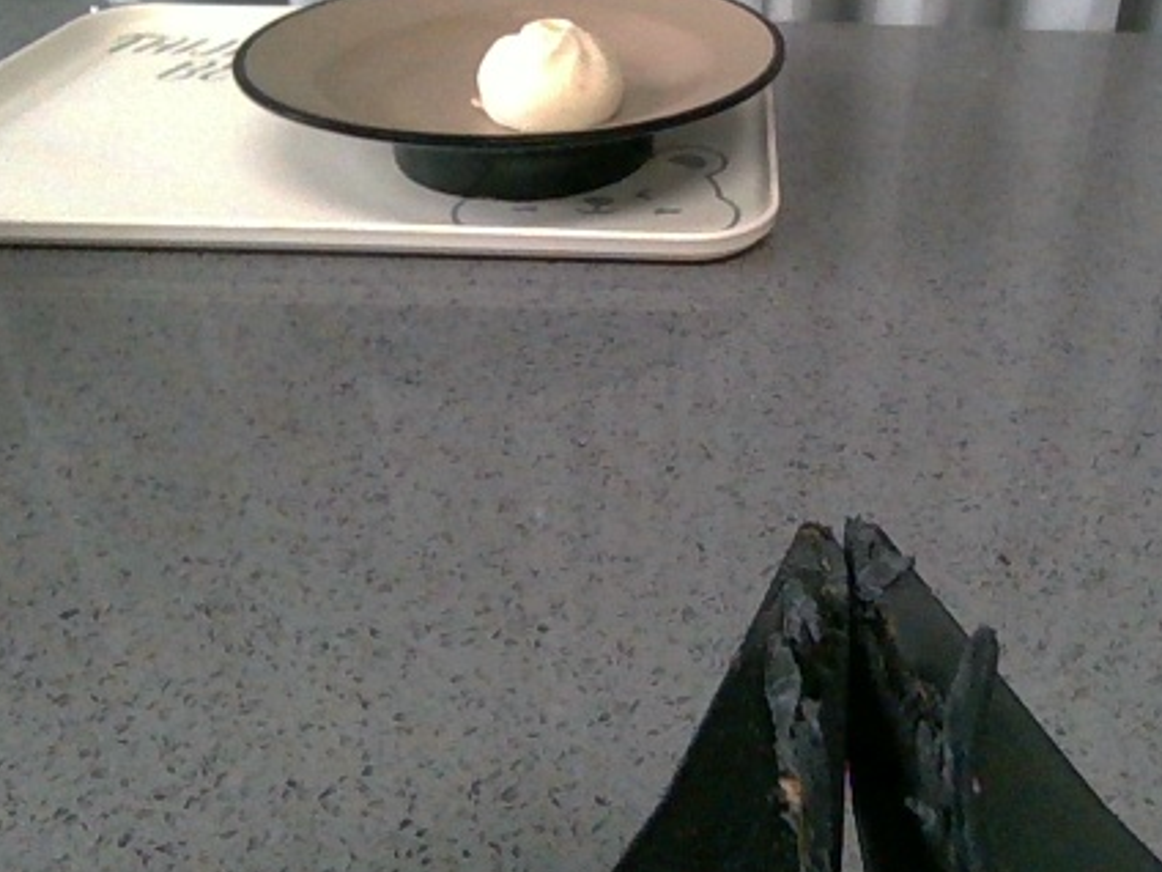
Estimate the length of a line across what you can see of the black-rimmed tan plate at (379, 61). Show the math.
True size: about 19.9 cm
Edges: (239, 86), (763, 86)
Size in the image = 763 - 239 = 524 px
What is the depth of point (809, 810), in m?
0.065
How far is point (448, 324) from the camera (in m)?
0.366
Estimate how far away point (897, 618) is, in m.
0.083
